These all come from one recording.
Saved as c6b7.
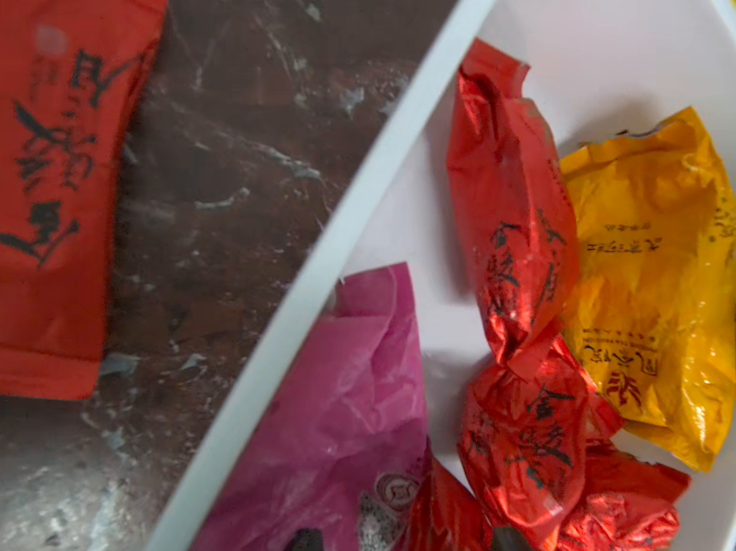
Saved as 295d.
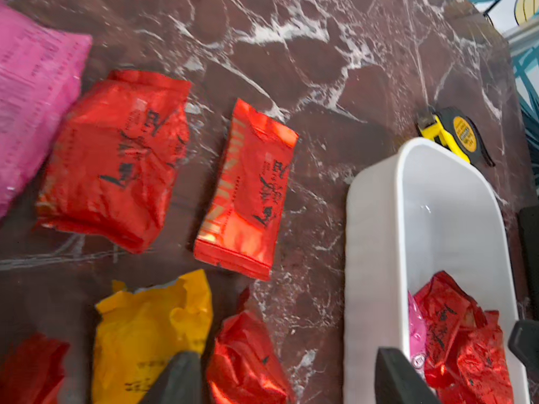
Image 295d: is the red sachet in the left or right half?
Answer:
left
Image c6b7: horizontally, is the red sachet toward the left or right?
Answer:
right
